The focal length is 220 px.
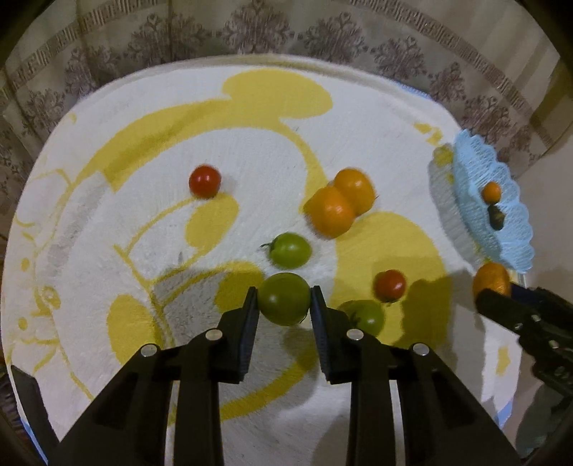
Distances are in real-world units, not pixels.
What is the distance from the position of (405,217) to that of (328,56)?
0.365 m

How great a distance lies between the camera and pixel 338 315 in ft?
0.308

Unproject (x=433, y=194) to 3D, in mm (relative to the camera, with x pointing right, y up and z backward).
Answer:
(184, 52, -223)

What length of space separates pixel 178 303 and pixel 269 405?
107 millimetres

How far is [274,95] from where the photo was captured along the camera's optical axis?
24.7 cm

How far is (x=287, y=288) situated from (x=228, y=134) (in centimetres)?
17.9

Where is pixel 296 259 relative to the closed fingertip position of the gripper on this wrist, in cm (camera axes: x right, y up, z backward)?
(0.9, 1.8, -3.1)

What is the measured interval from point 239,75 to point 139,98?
0.152 meters

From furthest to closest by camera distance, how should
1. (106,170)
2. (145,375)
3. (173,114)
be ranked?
(173,114), (106,170), (145,375)

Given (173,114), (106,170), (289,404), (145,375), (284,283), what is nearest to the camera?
(145,375)

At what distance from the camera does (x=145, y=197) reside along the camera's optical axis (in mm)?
175

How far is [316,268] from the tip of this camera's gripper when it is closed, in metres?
0.055

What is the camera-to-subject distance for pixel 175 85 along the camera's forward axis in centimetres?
23.4

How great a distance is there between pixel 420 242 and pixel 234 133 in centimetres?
22.8

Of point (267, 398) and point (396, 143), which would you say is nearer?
point (267, 398)

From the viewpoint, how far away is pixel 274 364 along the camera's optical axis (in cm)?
14.7

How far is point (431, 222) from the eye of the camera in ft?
0.687

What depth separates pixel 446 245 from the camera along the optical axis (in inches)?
7.93

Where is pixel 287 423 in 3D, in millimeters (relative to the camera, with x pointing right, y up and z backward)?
(3, -150, -129)

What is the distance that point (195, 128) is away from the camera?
208 mm

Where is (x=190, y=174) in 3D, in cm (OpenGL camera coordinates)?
(-9.0, 6.0, -19.1)

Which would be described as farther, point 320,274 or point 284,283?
point 320,274

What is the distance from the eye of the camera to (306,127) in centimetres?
23.0

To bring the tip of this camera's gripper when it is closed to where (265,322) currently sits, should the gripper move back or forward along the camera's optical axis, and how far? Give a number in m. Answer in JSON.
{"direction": "forward", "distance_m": 0.028}

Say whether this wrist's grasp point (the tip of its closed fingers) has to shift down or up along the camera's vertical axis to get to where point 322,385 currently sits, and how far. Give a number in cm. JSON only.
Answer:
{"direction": "down", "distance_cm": 8.3}

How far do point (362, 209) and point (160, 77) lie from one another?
1.158ft
